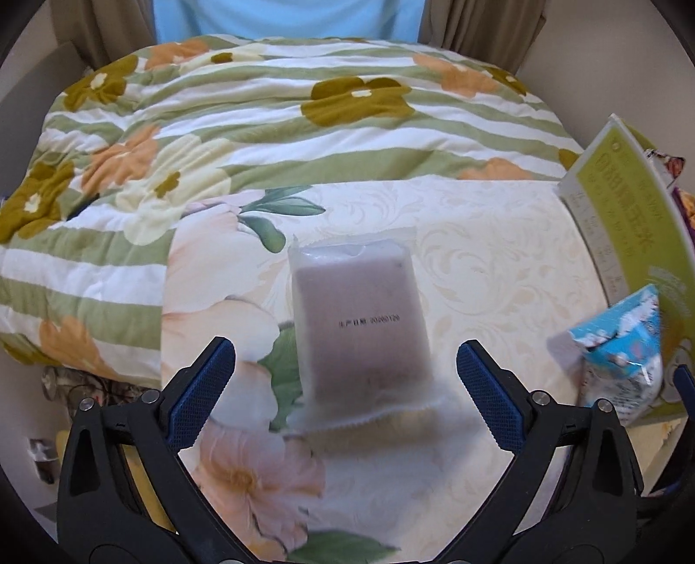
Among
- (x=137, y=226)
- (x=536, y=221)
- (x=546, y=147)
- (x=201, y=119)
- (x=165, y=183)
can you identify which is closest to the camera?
(x=536, y=221)

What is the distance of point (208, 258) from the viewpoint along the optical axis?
16.7cm

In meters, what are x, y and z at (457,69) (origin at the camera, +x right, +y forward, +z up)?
(0.350, 0.626, 0.625)

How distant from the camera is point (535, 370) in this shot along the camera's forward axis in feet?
0.494

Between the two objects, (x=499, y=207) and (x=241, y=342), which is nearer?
(x=241, y=342)

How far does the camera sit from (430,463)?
0.405 ft

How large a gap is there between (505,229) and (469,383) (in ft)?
0.520

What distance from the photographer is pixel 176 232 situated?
17.5 cm

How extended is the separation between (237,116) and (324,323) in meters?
0.582

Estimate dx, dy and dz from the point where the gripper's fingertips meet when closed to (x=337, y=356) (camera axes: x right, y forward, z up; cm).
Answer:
(-0.4, -1.2, -0.7)

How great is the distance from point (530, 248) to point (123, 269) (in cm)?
58.4

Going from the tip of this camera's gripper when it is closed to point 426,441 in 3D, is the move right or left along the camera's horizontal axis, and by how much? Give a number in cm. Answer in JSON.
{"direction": "right", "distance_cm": 4.8}

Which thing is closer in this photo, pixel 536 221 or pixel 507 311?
pixel 507 311

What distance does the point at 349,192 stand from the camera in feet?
0.693

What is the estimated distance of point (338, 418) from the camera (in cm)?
11.8

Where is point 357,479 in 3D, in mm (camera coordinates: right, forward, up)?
(6, 118, -124)

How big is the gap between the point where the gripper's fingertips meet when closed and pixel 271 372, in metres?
0.053

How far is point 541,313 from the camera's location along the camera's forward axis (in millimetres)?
170

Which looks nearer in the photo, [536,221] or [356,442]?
[356,442]

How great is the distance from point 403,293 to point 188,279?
0.455 feet

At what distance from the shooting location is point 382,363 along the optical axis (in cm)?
11.8

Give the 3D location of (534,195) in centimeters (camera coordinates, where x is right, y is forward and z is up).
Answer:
(20.6, 23.4, 7.8)

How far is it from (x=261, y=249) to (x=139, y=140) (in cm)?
64.4

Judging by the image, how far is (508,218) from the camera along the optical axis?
8.16 inches

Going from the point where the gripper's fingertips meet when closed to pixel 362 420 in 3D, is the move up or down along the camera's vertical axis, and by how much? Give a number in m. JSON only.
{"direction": "down", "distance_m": 0.042}

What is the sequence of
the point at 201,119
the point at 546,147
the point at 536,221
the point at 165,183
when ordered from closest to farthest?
the point at 536,221 → the point at 165,183 → the point at 201,119 → the point at 546,147

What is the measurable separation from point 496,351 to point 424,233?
10.0 centimetres
